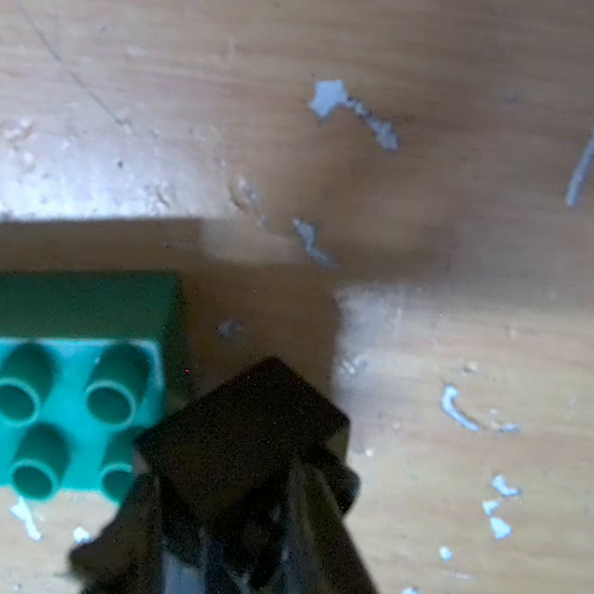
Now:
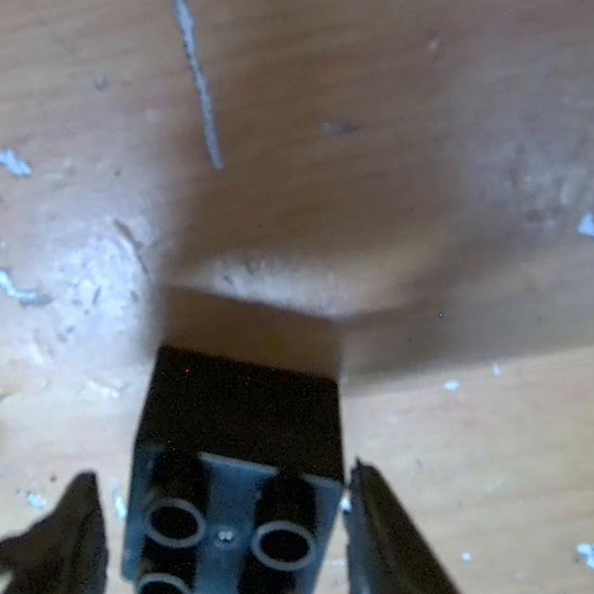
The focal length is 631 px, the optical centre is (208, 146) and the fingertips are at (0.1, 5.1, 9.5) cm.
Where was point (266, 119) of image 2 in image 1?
out of view
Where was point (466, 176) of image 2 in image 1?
out of view
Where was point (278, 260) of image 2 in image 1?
[570, 300]
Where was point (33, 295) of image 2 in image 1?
[327, 257]
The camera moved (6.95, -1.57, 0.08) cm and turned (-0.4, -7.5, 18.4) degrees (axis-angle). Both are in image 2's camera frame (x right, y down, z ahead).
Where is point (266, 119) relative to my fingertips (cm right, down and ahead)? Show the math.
Same point in image 1: out of view, so can't triangulate
Depth by eye ≈ 8.9 cm
Right of the camera = (x - centre x) * depth / focal length = (266 - 208) * 8.9 / 631 = 0.8 cm
Down from the camera = (y - centre y) * depth / focal length = (119 - 146) * 8.9 / 631 = -0.4 cm
Offset = (right, down, depth) - fingertips = (0.8, -0.4, 8.9) - (0.1, 5.1, 9.5) = (0.7, -5.5, -0.6) cm
Between the fingers? no
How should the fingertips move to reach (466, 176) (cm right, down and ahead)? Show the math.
Same point in image 1: out of view, so can't triangulate
Depth by eye ≈ 8.9 cm
Right of the camera = (x - centre x) * depth / focal length = (466 - 208) * 8.9 / 631 = 3.6 cm
Down from the camera = (y - centre y) * depth / focal length = (176 - 146) * 8.9 / 631 = 0.4 cm
Offset = (right, down, depth) - fingertips = (3.6, 0.4, 8.9) - (0.1, 5.1, 9.5) = (3.5, -4.7, -0.6) cm
Between the fingers? no
